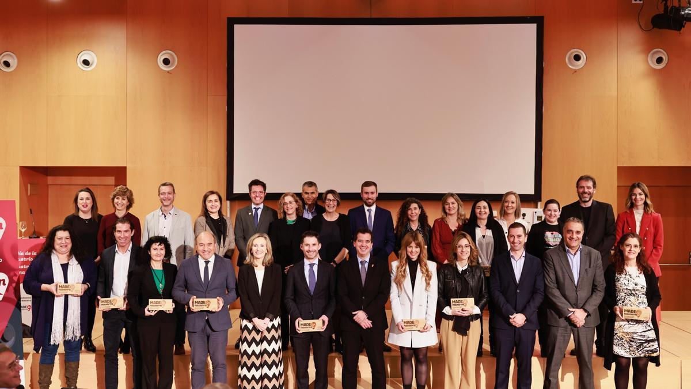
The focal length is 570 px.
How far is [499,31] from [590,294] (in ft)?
11.9

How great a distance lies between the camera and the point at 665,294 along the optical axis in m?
7.38

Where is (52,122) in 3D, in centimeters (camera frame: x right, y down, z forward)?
(-355, -87, 695)

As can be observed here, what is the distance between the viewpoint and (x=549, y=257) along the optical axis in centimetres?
437

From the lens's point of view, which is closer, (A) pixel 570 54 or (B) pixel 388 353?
(B) pixel 388 353

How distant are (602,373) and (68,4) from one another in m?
7.08

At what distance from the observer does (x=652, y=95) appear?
269 inches

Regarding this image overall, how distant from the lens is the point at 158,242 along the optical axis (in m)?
4.30

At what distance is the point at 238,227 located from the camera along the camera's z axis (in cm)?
512

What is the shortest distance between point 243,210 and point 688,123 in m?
5.33

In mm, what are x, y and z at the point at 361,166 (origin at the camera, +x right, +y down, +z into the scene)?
(190, -339, 6883)

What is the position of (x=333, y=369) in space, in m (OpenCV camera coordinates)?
(-0.10, 1.50, 4.93)

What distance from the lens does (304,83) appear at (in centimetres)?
684

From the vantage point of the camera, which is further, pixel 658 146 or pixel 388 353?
pixel 658 146

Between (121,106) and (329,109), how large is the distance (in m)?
2.52

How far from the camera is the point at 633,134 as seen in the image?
22.4 feet

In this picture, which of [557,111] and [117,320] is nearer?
[117,320]

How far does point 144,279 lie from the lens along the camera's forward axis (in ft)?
14.1

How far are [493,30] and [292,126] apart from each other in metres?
2.63

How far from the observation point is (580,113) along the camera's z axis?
6.85 m

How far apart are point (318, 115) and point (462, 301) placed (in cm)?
334
